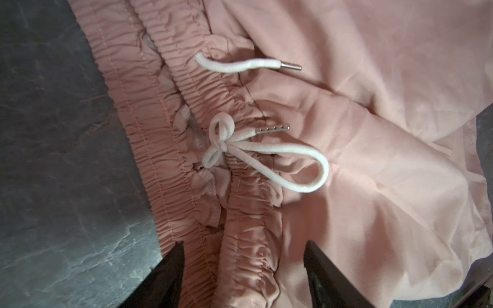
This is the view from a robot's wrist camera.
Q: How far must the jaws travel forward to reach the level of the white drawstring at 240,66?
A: 6.0 cm.
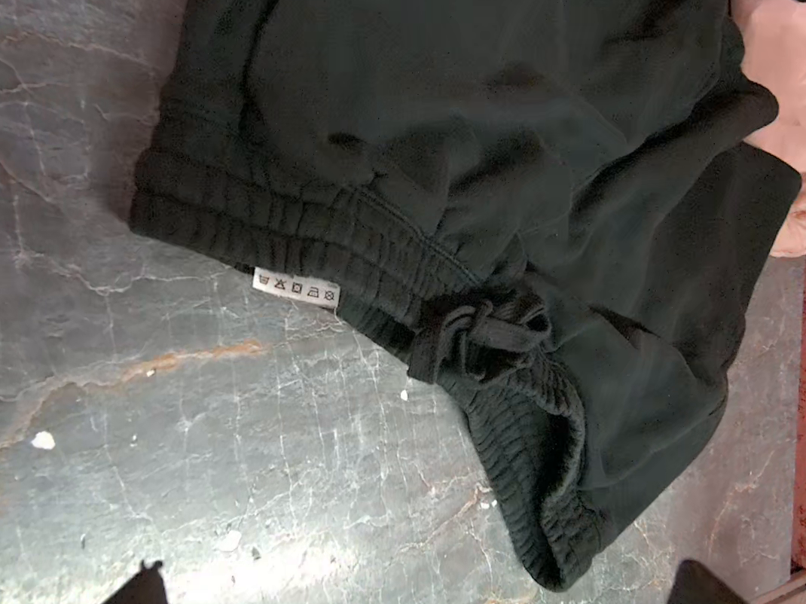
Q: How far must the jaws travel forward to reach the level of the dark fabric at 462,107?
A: 22.6 cm.
